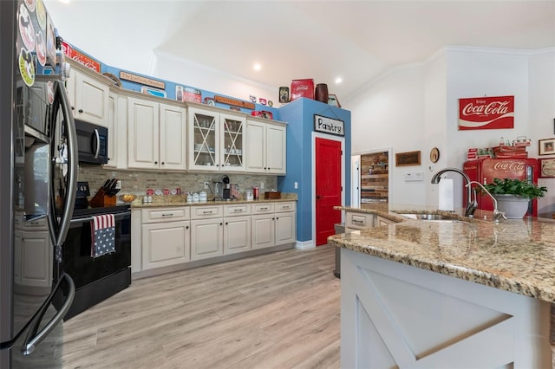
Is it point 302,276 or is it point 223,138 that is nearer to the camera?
point 302,276

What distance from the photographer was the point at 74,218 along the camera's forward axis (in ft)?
6.78

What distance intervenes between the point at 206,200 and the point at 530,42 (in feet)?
20.6

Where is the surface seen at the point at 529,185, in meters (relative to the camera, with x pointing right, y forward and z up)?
(1.68, 1.57, -0.01)

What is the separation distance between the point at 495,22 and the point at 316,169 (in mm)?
3677

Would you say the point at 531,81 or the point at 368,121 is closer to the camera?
the point at 531,81

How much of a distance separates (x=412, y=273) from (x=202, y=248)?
2.92 meters

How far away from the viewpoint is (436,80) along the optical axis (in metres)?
4.77

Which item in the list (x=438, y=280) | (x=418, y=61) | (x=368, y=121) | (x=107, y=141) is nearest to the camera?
(x=438, y=280)

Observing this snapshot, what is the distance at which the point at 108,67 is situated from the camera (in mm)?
3092

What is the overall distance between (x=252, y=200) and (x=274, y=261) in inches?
41.0

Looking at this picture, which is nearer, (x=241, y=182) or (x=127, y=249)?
(x=127, y=249)

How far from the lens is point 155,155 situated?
10.3 ft

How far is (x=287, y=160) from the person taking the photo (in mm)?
4496

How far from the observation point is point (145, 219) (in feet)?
9.36

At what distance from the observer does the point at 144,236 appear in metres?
2.84

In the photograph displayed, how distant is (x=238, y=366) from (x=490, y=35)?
6.03 metres

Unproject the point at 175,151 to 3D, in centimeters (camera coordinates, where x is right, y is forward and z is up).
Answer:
(-142, 330, 47)

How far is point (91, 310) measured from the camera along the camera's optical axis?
6.99ft

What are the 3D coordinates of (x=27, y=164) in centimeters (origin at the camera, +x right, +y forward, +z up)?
(-78, 74, 6)

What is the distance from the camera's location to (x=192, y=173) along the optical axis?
12.1 feet

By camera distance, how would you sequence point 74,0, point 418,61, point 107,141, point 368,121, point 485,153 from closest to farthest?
point 107,141
point 74,0
point 485,153
point 418,61
point 368,121

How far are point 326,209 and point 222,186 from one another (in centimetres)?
202
